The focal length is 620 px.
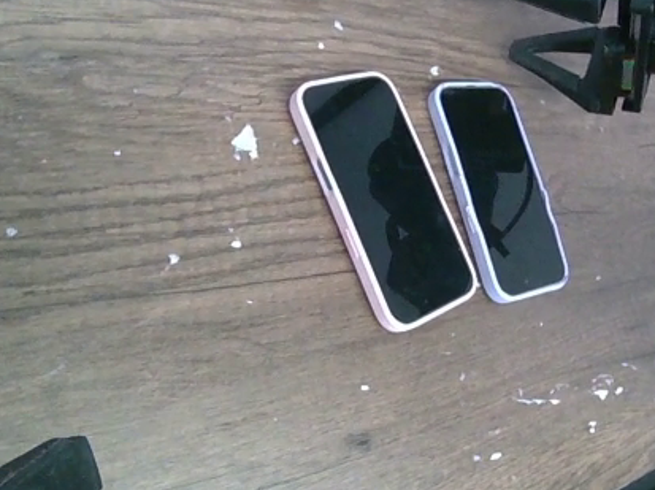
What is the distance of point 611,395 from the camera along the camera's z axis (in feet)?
1.40

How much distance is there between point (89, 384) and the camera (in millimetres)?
272

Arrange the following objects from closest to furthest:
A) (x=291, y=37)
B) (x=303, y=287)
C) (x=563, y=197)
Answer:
(x=303, y=287) < (x=291, y=37) < (x=563, y=197)

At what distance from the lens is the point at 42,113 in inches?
11.52

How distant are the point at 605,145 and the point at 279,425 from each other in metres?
0.37

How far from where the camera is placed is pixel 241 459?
293 mm

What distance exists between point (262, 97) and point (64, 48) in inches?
3.99

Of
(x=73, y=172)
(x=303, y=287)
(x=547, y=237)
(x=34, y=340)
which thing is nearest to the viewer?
(x=34, y=340)

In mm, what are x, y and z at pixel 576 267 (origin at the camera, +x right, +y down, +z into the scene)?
(184, 16, 445)

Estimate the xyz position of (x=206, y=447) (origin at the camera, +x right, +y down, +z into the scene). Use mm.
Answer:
(-54, 92, 287)

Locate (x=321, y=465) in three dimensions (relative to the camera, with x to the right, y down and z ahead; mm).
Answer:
(-3, 110, 310)

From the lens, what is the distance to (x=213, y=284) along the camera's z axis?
30.9cm

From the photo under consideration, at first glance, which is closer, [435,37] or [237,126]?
[237,126]

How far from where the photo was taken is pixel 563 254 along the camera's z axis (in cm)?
42.4

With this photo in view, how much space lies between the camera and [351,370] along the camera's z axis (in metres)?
0.33

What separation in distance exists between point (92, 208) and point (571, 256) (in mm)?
326

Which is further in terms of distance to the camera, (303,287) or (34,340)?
(303,287)

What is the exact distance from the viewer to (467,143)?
40.7cm

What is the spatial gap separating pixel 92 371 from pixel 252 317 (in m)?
0.08

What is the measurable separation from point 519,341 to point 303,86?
0.21 meters

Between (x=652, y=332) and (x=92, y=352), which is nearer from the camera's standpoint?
(x=92, y=352)

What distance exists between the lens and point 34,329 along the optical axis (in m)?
0.27

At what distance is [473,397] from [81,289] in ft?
0.74
